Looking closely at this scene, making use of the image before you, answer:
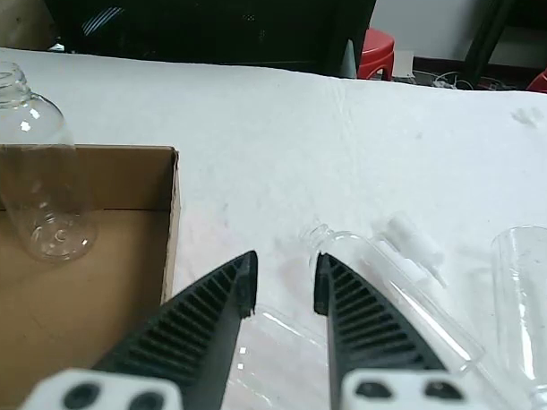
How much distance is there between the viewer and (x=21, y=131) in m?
0.208

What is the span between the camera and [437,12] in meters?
2.088

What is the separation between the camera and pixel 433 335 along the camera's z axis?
0.232 meters

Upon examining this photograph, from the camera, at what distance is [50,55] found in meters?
0.420

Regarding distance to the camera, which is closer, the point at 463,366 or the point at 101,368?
the point at 101,368

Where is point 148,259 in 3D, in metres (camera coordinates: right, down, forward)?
(-0.077, 0.033, 0.251)

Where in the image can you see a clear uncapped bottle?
(36, 184)

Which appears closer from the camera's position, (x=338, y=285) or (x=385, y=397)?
(x=385, y=397)

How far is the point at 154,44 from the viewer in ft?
2.110

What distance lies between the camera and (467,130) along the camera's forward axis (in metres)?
0.377

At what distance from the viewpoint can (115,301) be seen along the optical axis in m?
0.231

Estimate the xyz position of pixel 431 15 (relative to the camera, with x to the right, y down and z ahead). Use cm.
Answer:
(82.7, -99.4, 210.2)

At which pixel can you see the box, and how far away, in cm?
[104, 178], 25.6 cm

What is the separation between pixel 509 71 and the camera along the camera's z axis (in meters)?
2.143

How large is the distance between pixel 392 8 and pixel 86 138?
7.041 feet

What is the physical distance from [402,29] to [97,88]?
2.153 m

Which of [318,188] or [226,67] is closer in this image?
[318,188]

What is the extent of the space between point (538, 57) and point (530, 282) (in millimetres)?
2315

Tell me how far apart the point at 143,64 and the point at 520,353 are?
0.407 meters
